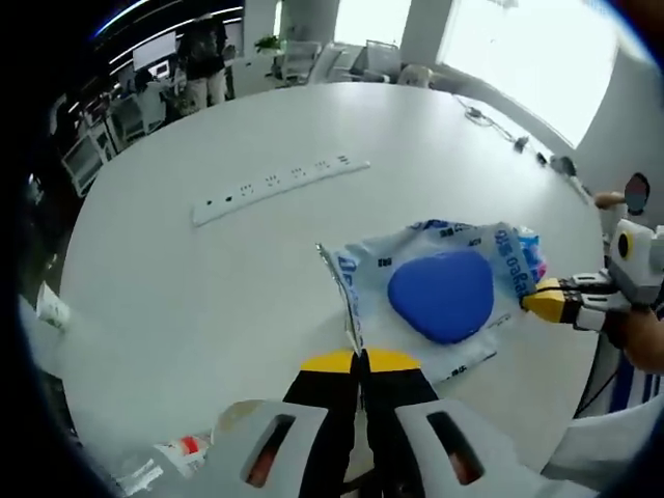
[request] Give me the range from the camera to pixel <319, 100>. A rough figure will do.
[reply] approx. 0.54 meters
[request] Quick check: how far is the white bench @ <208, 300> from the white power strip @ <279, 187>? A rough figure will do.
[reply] approx. 0.19 meters
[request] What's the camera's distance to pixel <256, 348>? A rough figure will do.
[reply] approx. 0.18 meters
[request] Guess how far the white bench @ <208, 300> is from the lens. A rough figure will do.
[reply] approx. 0.20 meters
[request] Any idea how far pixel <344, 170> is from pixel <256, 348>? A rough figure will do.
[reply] approx. 0.28 meters
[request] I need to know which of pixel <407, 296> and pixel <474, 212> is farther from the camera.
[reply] pixel <474, 212>
